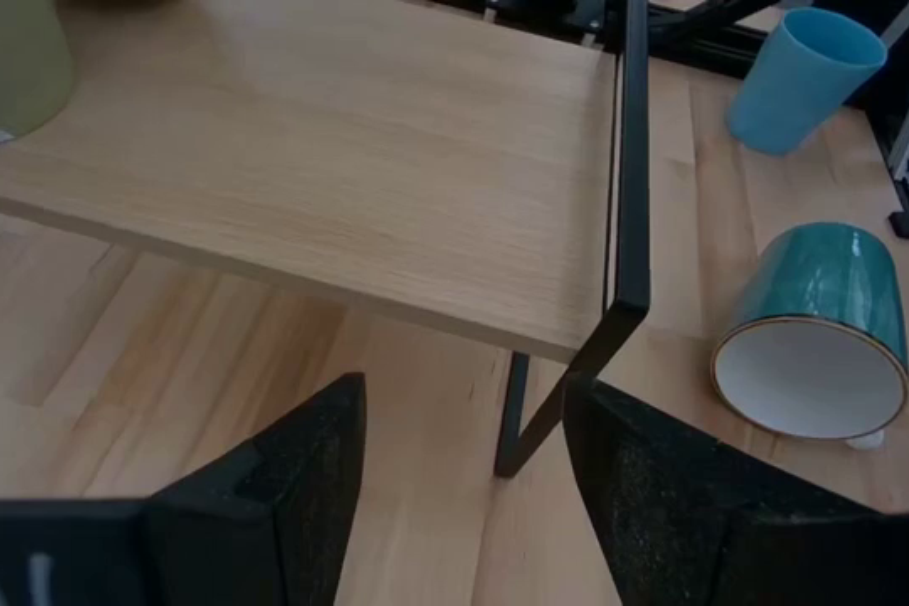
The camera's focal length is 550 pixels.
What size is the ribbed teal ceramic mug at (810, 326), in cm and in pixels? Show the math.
True span ≈ 13.9 cm
Edges: (810, 224), (810, 436)
Apparent span = 436 - 224 = 212 px
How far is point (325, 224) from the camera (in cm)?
21.1
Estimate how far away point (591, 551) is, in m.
0.299
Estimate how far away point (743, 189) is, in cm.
48.2
